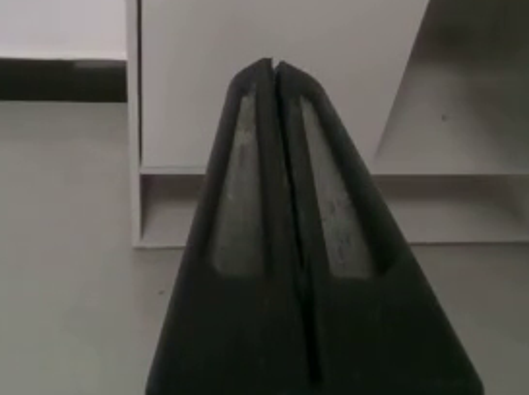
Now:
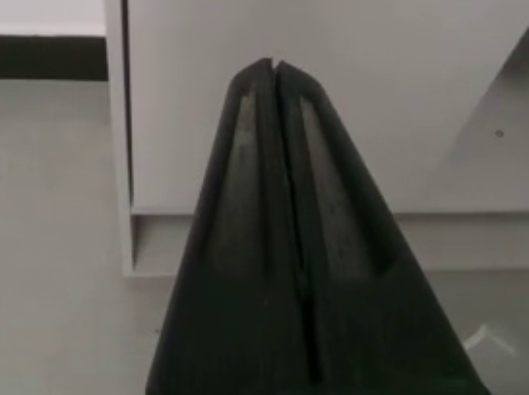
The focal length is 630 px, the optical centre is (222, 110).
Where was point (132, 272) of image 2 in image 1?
[140, 242]
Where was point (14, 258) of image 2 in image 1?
[41, 237]
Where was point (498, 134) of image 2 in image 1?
[440, 117]
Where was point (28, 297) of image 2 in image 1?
[53, 267]
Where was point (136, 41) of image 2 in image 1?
[152, 7]
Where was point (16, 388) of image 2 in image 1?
[44, 337]
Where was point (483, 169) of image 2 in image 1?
[428, 142]
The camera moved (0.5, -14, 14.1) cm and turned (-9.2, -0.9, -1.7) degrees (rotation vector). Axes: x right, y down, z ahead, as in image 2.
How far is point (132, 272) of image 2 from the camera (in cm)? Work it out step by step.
Match in image 1: (140, 242)
Lens distortion: small
With the camera's turn undone = (140, 242) rotated by (9.2, 0.9, 1.7) degrees = (149, 137)
Parallax in y = 137 - 272 = -135 px
Pixels from centre = 137 - 110 = 27 px
Depth = (focal length · move down - pixels from centre · move ahead) / parallax = (630 · (-14) - 27 · 14.1) / (-135) = (-8820 - 380.7) / (-135) = -9200.7 / (-135) = 68.2 cm
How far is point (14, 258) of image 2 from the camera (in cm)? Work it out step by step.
Match in image 1: (41, 237)
Lens distortion: small
With the camera's turn undone = (41, 237) rotated by (9.2, 0.9, 1.7) degrees = (53, 129)
Parallax in y = 129 - 258 = -129 px
Pixels from centre = 129 - 110 = 19 px
Depth = (focal length · move down - pixels from centre · move ahead) / parallax = (630 · (-14) - 19 · 14.1) / (-129) = (-8820 - 267.9) / (-129) = -9087.9 / (-129) = 70.4 cm
